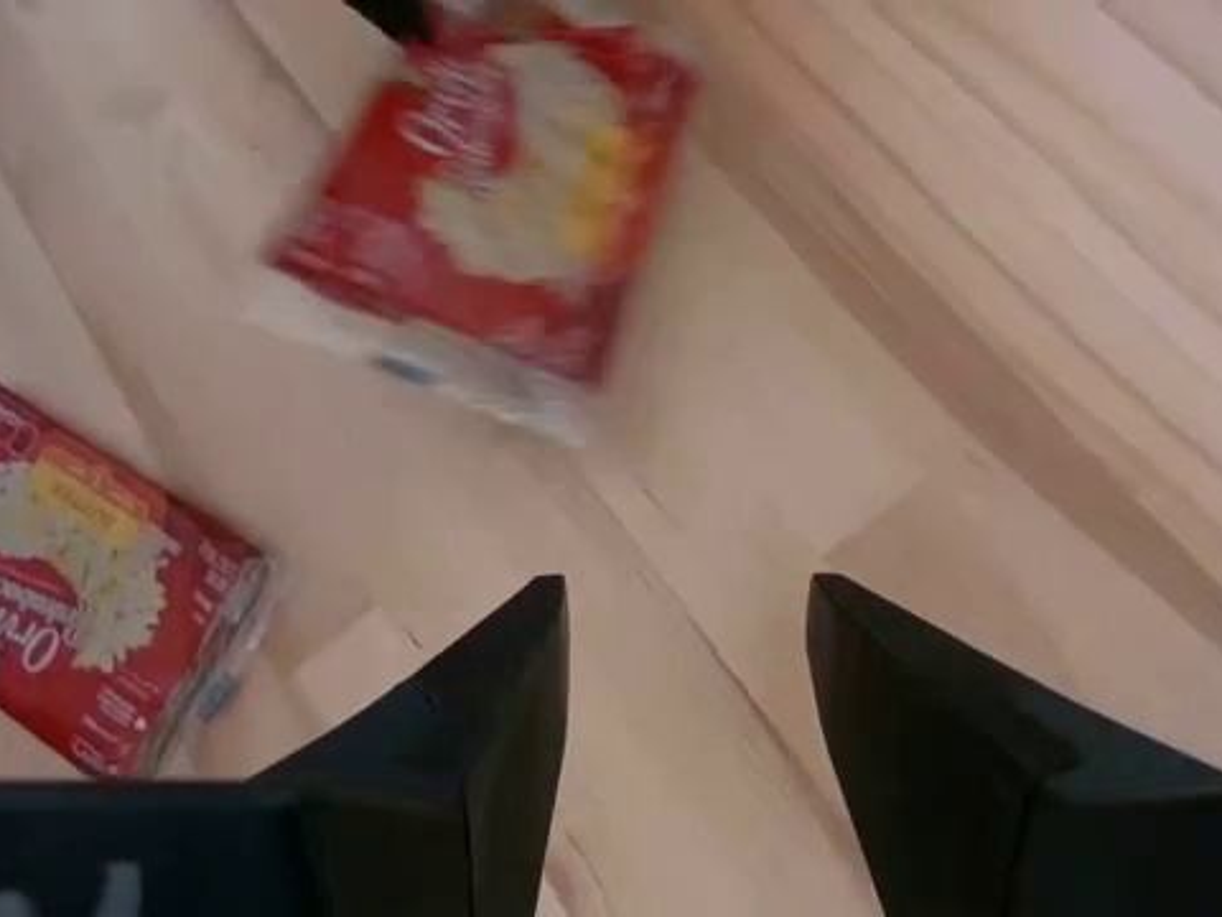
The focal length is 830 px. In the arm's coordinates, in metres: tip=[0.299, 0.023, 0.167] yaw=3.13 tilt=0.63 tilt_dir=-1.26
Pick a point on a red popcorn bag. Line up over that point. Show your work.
Red popcorn bag: pixel (75, 589)
Going straight down, the gripper lands at: (770, 638)
Error right in the image ≈ -0.261 m
Error up in the image ≈ 0.018 m
Image right, in the arm's axes = (cos(yaw), sin(yaw)) = (cos(3.13), sin(3.13)) = (-1.000, 0.012)
Image up, in the arm's axes = (-sin(yaw), cos(yaw)) = (-0.012, -1.000)
Move = error right × image right + error up × image up = -0.261 × (-1.000, 0.012) + 0.018 × (-0.012, -1.000) = (0.261, -0.021) m
Target = tip + move = (0.299, 0.023) + (0.261, -0.021) = (0.560, 0.002) m
Length of the move = √(0.261² + (-0.021)²) = 0.262 m
Lined up to begin with (within 0.02 m)? 0.262 ≥ 0.02, so no
